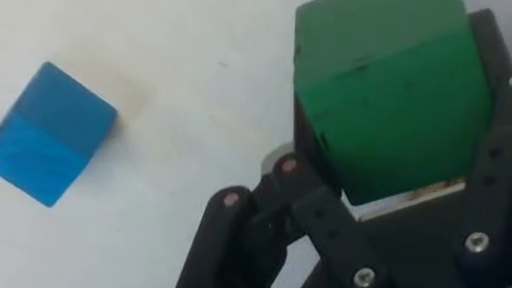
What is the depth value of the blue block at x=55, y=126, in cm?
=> 43.5
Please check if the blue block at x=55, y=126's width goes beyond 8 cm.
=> No
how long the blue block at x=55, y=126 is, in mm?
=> 67
